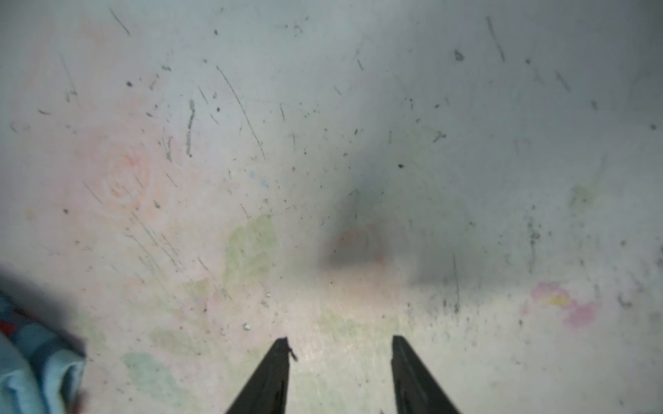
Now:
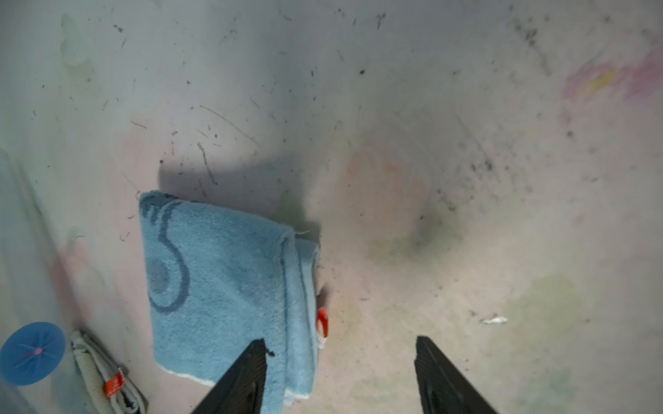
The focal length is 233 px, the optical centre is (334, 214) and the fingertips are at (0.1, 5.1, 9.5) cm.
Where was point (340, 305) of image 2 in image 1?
[266, 348]
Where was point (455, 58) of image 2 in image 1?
[477, 212]
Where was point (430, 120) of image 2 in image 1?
[432, 245]
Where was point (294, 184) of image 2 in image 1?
[280, 215]
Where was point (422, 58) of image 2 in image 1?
[454, 193]
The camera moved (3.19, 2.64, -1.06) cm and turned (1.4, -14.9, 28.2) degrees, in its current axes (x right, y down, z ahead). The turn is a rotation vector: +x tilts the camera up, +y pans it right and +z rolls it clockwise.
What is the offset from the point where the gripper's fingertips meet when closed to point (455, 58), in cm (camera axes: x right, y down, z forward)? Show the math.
Match in image 1: (477, 212)
Lens distortion: small
Corrected for the turn = (477, 212) rotated by (-1.4, 14.9, -28.2) degrees = (553, 119)
Disparity in x = 553 - 455 = 98 px
Pixels from centre = 553 - 334 = 219 px
Depth = (focal length * move right - pixels from centre * move ahead) / disparity = (233 * 3.19 - 219 * (-1.06)) / 98 = (743.27 - (-232.14)) / 98 = 975.41 / 98 = 10.0 cm
Right of the camera ≈ 5.2 cm
Down from the camera ≈ -6.2 cm
Offset = (right, down, depth) - fingertips = (5.2, -6.2, 10.0) - (0.1, 5.1, 9.5) = (5.1, -11.3, 0.5) cm
Between the fingers? no
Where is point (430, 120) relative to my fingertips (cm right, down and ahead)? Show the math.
Match in image 1: (432, 245)
Lens distortion: small
Corrected for the turn = (432, 245) rotated by (-1.4, 14.9, -28.2) degrees = (517, 181)
Disparity in x = 517 - 430 = 87 px
Pixels from centre = 517 - 334 = 183 px
Depth = (focal length * move right - pixels from centre * move ahead) / disparity = (233 * 3.19 - 183 * (-1.06)) / 87 = (743.27 - (-193.98)) / 87 = 937.25 / 87 = 10.8 cm
Right of the camera ≈ 4.4 cm
Down from the camera ≈ -4.1 cm
Offset = (right, down, depth) - fingertips = (4.4, -4.1, 10.8) - (0.1, 5.1, 9.5) = (4.3, -9.2, 1.3) cm
Between the fingers? no
